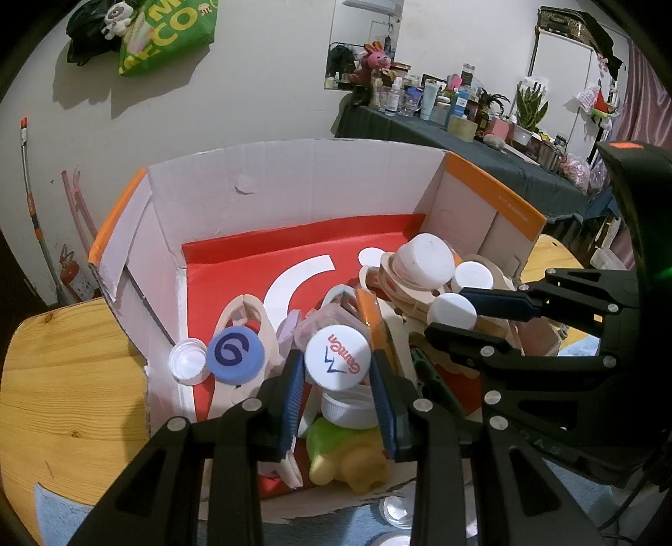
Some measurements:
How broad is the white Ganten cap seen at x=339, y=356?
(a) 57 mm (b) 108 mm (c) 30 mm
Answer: (c)
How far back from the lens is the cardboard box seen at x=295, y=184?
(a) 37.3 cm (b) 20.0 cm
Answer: (b)
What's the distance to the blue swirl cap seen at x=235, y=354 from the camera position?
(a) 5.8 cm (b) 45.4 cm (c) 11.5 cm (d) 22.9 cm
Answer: (c)
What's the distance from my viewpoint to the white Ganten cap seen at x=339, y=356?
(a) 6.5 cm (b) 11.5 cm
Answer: (b)
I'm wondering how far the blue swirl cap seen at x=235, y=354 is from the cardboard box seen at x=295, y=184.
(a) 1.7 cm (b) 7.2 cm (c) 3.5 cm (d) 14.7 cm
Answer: (d)
